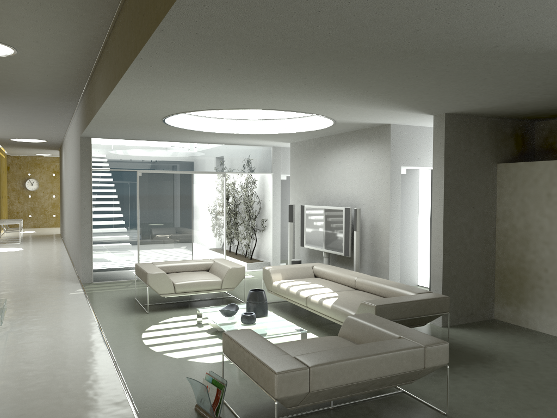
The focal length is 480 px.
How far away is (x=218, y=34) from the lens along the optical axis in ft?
9.96

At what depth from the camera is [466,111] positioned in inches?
231

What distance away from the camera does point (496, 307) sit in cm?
650

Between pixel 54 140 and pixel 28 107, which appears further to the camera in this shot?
pixel 54 140

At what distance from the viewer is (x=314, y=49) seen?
11.0 feet

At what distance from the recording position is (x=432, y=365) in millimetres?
3601

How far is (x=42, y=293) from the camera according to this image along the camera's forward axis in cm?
804

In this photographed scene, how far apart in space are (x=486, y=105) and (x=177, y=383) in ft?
14.5

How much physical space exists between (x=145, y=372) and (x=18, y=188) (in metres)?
20.2

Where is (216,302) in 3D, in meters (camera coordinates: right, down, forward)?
(-0.96, 1.44, 7.43)

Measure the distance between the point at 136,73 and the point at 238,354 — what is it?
2.43m

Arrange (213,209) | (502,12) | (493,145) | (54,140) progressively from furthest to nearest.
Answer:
(54,140)
(213,209)
(493,145)
(502,12)

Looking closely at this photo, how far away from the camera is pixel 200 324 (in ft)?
20.5

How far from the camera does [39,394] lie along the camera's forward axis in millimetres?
4064

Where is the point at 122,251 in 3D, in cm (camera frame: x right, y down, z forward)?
(-299, 82, 922)

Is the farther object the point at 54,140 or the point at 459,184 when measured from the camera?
the point at 54,140

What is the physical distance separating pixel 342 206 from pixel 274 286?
2.01 meters

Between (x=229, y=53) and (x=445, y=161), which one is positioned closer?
(x=229, y=53)

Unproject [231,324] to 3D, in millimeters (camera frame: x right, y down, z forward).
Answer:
(-529, 1315, 5488)

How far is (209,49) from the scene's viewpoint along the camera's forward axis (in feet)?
11.0

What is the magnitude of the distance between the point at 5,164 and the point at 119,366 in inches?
747

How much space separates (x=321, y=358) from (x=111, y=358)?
2.64 meters

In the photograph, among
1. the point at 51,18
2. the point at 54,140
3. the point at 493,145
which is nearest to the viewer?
the point at 51,18
